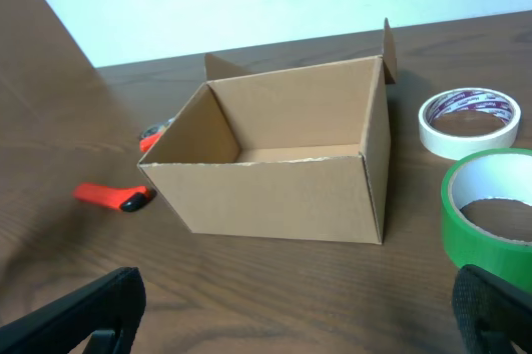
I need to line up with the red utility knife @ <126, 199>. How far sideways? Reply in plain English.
The left-right offset of the red utility knife @ <126, 199> with respect to the end effector is 8.0 inches to the left.
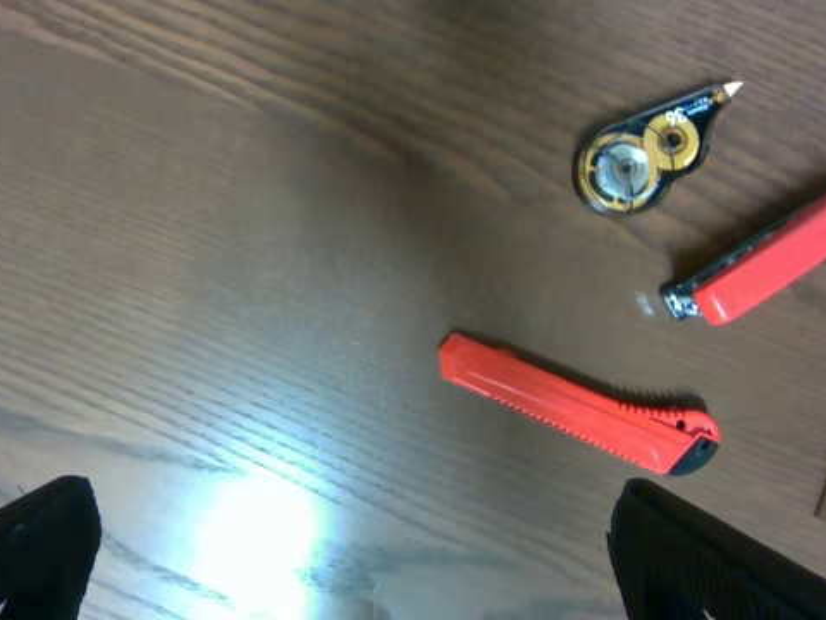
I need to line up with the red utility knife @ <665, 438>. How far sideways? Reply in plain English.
The left-right offset of the red utility knife @ <665, 438> with respect to the end effector is 6.3 inches to the right.
